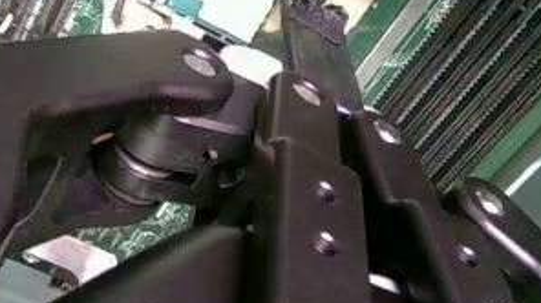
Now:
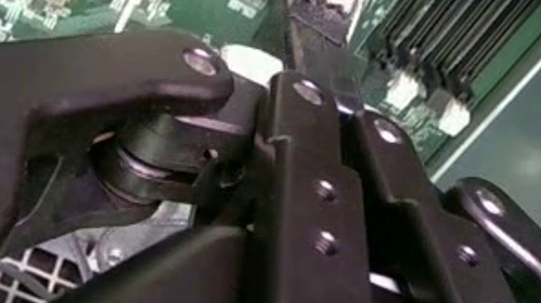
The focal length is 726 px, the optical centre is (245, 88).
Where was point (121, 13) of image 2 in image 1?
hidden
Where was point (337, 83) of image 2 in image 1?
on the gripper
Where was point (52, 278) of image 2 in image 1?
out of view
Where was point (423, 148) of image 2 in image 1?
hidden
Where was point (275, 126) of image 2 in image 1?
on the gripper
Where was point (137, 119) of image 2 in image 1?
on the gripper
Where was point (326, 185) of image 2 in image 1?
on the gripper
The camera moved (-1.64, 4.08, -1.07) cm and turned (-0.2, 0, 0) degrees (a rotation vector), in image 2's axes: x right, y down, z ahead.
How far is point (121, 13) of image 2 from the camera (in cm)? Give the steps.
Match in image 1: hidden, so can't triangulate
Estimated depth: about 23.2 cm
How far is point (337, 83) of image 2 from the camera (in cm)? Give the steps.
Match in image 1: it moves with the camera, so can't triangulate
Estimated depth: about 13.8 cm
